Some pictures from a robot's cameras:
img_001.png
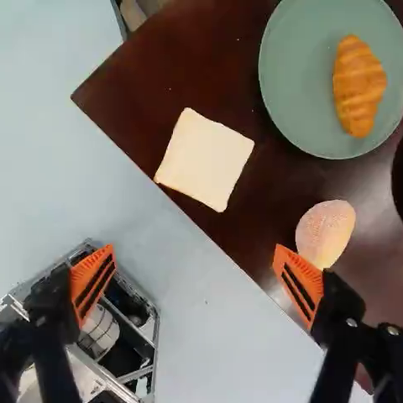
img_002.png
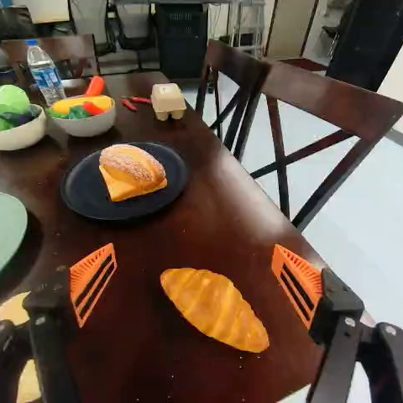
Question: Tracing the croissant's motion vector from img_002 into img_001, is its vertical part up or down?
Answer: up

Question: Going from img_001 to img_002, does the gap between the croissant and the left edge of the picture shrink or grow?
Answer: shrink

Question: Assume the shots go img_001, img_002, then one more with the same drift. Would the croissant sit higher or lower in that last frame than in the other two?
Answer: lower

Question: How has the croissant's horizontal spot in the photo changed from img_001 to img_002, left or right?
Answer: left

